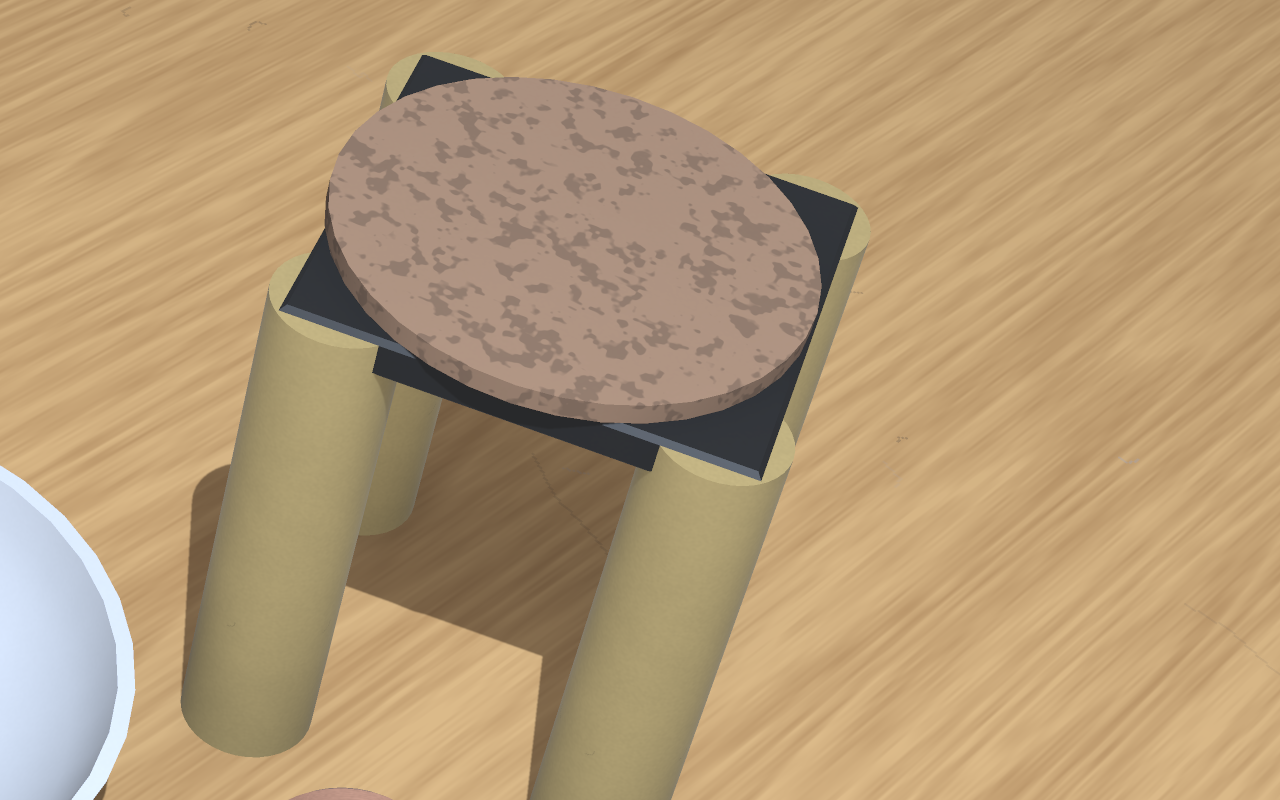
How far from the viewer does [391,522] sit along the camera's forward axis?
26.86 inches

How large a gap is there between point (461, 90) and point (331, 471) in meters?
0.077

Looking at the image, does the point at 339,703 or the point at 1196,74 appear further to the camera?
the point at 1196,74

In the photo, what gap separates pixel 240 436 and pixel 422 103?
0.069 metres

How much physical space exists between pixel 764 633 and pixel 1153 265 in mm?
174

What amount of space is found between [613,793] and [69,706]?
0.318ft

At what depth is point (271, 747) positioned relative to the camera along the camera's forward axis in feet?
2.071

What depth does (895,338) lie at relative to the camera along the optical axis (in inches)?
30.19

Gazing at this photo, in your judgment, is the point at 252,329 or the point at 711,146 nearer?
the point at 711,146

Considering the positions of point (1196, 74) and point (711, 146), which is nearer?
point (711, 146)

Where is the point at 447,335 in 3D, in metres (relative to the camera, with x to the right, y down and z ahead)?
(-0.032, -0.011, 0.567)

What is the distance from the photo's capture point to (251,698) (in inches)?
24.46

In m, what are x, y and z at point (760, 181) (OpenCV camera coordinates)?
(0.022, -0.039, 0.618)

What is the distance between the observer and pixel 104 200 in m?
0.739

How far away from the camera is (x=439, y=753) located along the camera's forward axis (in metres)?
0.643

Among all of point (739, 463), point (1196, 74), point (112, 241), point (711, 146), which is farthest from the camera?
point (1196, 74)

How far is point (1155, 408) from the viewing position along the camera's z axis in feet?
2.526

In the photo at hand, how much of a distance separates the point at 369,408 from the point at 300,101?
0.704 feet

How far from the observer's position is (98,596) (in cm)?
60.9

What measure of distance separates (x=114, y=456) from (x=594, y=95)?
0.129 meters

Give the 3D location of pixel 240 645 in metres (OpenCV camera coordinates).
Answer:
(-0.071, 0.044, 0.613)

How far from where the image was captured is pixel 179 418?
2.276ft

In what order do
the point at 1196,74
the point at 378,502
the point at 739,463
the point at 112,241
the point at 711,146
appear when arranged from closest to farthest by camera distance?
1. the point at 739,463
2. the point at 711,146
3. the point at 378,502
4. the point at 112,241
5. the point at 1196,74
